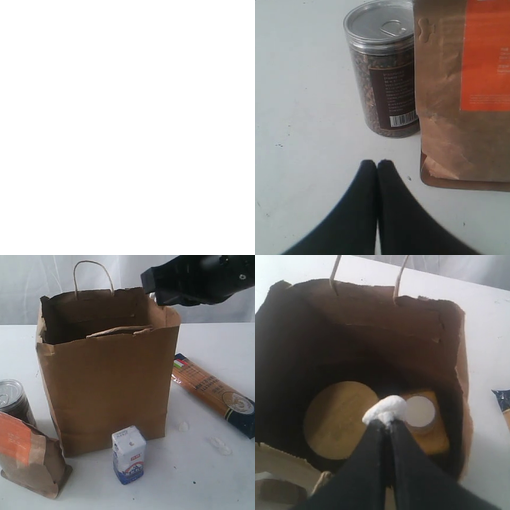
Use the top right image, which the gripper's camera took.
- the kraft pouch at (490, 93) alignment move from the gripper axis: 3.0 inches right; 0.4 inches up
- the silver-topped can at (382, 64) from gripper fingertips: 5.3 inches
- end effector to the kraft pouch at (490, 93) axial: 3.3 inches
